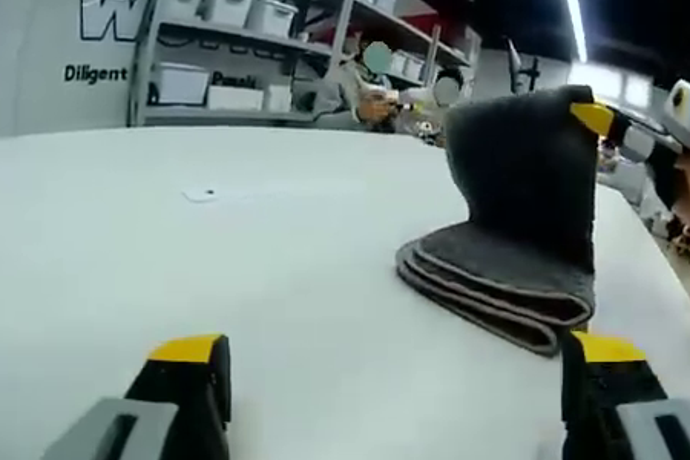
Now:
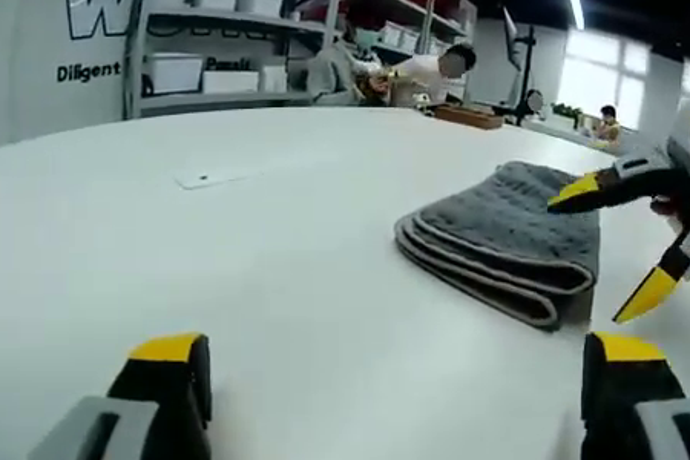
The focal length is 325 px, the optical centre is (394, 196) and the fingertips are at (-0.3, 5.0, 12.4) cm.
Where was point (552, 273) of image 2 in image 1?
[551, 304]
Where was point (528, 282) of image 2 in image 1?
[528, 312]
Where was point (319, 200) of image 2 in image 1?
[325, 223]
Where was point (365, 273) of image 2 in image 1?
[368, 298]
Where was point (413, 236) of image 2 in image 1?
[413, 266]
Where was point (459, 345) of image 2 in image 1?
[459, 369]
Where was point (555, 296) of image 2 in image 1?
[555, 326]
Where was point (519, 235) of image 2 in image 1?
[517, 267]
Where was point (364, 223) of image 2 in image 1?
[366, 249]
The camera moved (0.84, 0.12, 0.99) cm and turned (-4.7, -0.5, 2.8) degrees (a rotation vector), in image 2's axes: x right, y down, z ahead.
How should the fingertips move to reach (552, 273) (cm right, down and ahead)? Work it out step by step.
Same point in image 1: (551, 304)
Lens distortion: too large to triangulate
Depth by eye ≈ 20.7 cm
Right of the camera ≈ 11.3 cm
Down from the camera ≈ 5.5 cm
Offset = (right, down, depth) − fingertips = (11.3, 5.5, 20.7) − (-0.3, 5.0, 12.4) = (11.6, 0.5, 8.3) cm
Is that point where the fingertips would close? no
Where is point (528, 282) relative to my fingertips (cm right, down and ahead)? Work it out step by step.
Same point in image 1: (528, 312)
Lens distortion: too large to triangulate
Depth by eye ≈ 20.4 cm
Right of the camera ≈ 9.2 cm
Down from the camera ≈ 5.9 cm
Offset = (right, down, depth) − fingertips = (9.2, 5.9, 20.4) − (-0.3, 5.0, 12.4) = (9.5, 0.9, 8.0) cm
Is that point where the fingertips would close? no
